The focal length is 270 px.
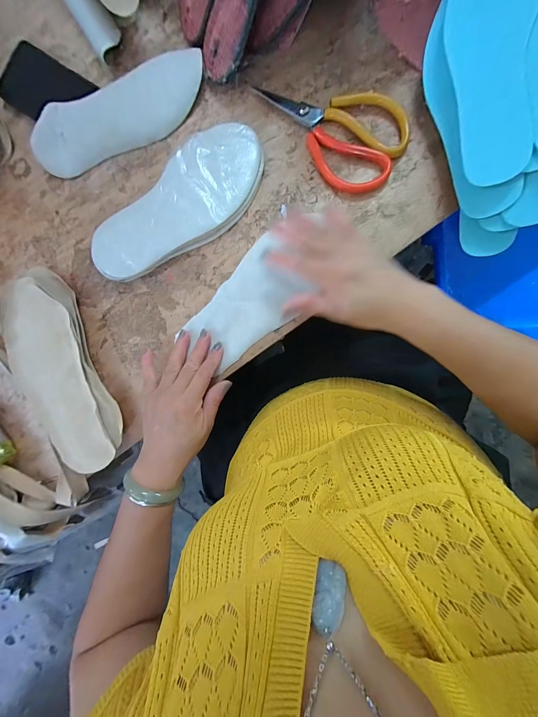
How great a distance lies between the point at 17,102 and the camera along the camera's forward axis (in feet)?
1.239

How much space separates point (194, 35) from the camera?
331mm

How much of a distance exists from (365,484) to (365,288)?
0.562 ft

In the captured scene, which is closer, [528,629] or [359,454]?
[528,629]

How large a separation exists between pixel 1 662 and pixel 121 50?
2.306 m

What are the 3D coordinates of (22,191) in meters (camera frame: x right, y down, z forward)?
(-0.339, -0.230, 0.377)

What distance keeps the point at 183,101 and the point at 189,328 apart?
28.2 cm

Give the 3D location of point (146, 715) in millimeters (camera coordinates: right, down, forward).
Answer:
(-74, 214, 165)

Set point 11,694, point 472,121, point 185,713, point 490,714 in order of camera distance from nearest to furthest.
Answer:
1. point 490,714
2. point 185,713
3. point 472,121
4. point 11,694

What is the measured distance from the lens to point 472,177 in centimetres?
27.5

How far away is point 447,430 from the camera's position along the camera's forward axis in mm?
319

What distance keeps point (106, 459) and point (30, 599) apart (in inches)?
62.29

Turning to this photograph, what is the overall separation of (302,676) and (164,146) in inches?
20.03

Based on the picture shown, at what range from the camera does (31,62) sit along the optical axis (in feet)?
1.209

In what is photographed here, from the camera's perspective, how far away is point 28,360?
1.158 feet

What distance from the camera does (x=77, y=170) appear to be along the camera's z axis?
36.2 centimetres

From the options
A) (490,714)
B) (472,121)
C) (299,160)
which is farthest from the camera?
(299,160)

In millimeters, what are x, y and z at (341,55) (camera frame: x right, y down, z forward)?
(86, -360, 324)

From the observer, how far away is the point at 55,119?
34.8 centimetres

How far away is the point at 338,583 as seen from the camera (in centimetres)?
16.6

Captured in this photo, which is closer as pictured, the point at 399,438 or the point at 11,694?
the point at 399,438

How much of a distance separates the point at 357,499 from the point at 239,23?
46.6 centimetres

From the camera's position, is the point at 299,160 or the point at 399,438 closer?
the point at 399,438
